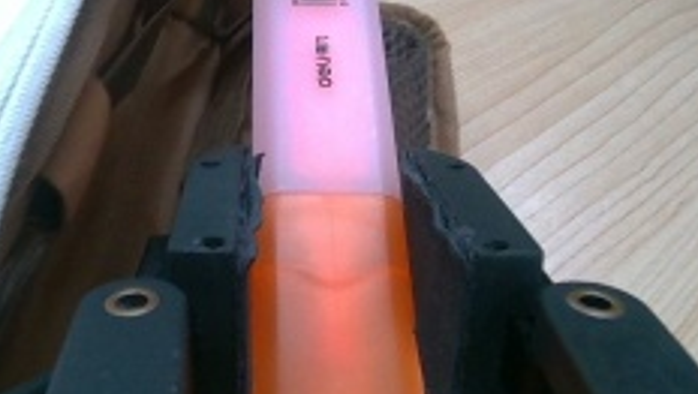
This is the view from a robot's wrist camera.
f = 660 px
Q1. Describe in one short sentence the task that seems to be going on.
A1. The gripper seems to be putting a highlighter into a brown pouch or taking it out.

Q2. What's the straight distance from point (94, 326) over to the highlighter at (329, 154), in centimetres?
A2. about 5.2 cm

Q3. is point (582, 109) behind the highlighter at (329, 154) depth-wise
A3. yes

Q4. In terms of distance from the camera, does point (106, 221) exceed point (200, 4)?
A4. no

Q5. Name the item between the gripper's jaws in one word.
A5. Highlighter

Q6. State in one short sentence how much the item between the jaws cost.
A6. I can't tell its price from the photo.

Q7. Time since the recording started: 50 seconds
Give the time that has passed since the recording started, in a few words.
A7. 50 seconds

